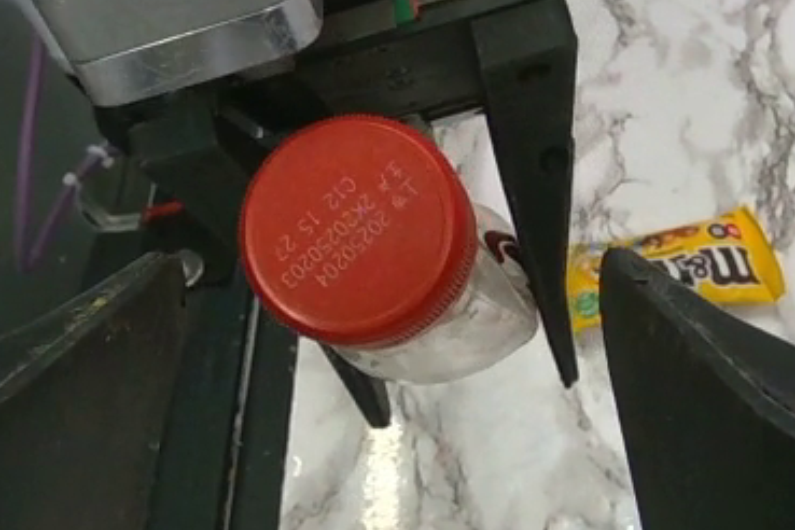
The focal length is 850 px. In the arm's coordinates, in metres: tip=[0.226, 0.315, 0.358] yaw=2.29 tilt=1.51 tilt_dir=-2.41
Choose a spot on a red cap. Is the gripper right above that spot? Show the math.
Red cap: pixel (358, 218)
Going straight down, the gripper lands at: (389, 271)
Error right in the picture ≈ -0.002 m
Error up in the picture ≈ 0.003 m
Picture right, in the arm's axes = (cos(yaw), sin(yaw)) = (cos(2.29), sin(2.29)) = (-0.659, 0.752)
Picture up, in the arm's axes = (-sin(yaw), cos(yaw)) = (-0.752, -0.659)
Move = error right · picture right + error up · picture up = -0.002 · (-0.659, 0.752) + 0.003 · (-0.752, -0.659) = (-0.001, -0.003) m
Target = tip + move = (0.226, 0.315) + (-0.001, -0.003) = (0.225, 0.312) m
Length of the move = √((-0.001)² + (-0.003)²) = 0.003 m
Lined up (within 0.02 m)? 0.003 < 0.02, so yes
